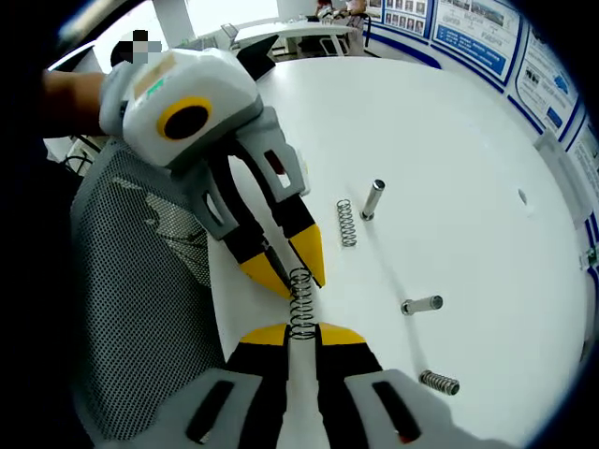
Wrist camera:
Of point x=371, y=123 and the loose spring at x=346, y=222, nearest the camera position is the loose spring at x=346, y=222.
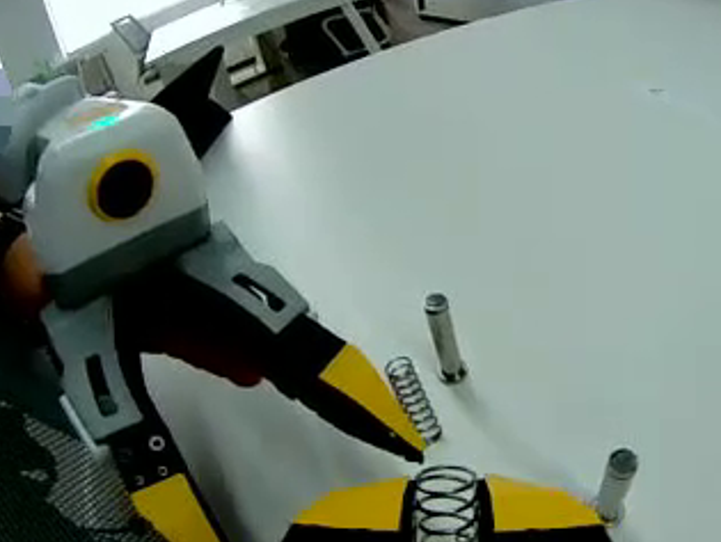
Of point x=81, y=44 and point x=355, y=293, nearest the camera position is point x=355, y=293.
